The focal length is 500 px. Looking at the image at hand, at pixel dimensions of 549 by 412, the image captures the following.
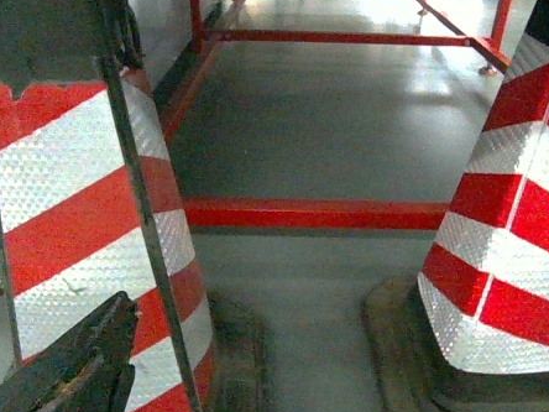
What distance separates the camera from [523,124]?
0.544 metres

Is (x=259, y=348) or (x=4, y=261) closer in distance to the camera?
(x=4, y=261)

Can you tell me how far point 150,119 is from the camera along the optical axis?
505 millimetres

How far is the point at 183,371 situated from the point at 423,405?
356mm

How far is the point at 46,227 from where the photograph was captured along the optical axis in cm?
47.0

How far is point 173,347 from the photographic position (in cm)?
54.8

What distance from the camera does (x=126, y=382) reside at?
0.086 metres

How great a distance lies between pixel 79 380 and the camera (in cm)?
7.9

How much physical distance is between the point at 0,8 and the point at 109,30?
0.259 ft

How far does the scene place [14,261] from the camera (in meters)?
0.481

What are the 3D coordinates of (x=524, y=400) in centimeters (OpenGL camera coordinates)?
(34.9, -27.2, -67.7)

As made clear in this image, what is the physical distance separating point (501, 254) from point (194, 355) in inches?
15.06

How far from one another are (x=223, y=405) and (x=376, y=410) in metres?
0.227

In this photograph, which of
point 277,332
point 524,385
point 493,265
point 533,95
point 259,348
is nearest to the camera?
point 533,95

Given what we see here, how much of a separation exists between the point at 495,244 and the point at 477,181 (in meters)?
0.095

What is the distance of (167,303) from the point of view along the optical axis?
20.63 inches

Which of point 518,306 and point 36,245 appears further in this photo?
point 518,306

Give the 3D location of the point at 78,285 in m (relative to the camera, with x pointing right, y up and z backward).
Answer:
(-0.189, -0.077, -0.497)

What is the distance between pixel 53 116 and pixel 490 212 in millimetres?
484

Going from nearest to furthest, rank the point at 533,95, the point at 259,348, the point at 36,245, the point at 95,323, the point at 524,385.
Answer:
the point at 95,323 → the point at 36,245 → the point at 533,95 → the point at 524,385 → the point at 259,348

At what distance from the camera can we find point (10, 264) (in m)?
0.482

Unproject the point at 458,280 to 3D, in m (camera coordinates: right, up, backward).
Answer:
(0.248, -0.100, -0.661)

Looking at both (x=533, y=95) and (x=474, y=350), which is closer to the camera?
(x=533, y=95)
